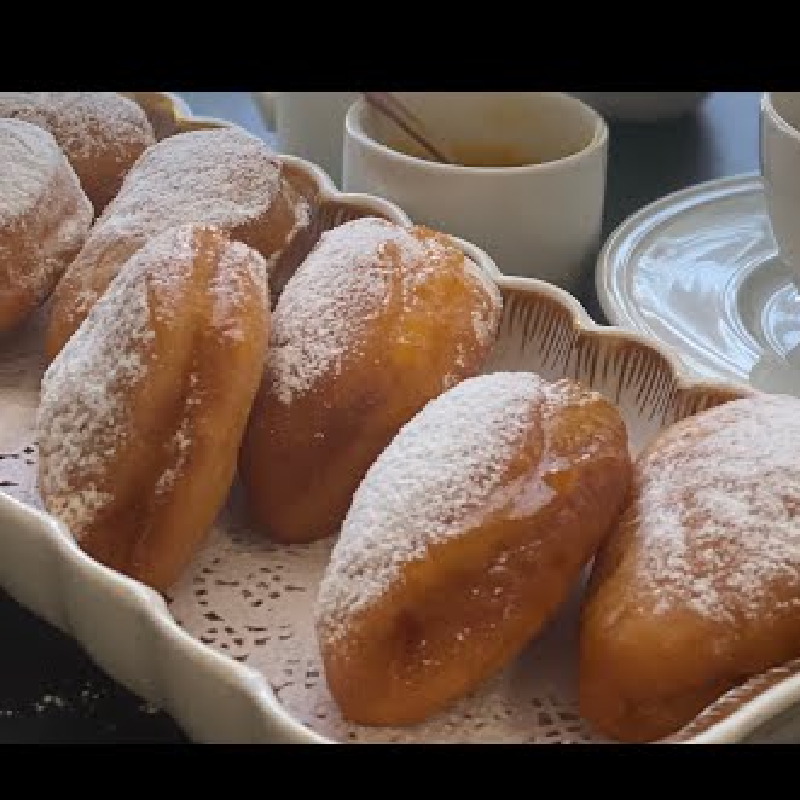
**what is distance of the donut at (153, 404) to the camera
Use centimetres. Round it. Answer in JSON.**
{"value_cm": 51}

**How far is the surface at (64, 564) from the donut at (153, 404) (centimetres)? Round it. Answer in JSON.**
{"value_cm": 4}

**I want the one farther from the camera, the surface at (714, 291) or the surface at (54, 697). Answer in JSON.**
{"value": "surface at (714, 291)"}

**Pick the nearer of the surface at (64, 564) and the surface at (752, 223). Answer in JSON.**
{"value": "surface at (64, 564)"}

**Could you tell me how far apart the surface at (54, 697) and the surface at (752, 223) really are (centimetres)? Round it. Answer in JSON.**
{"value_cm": 31}

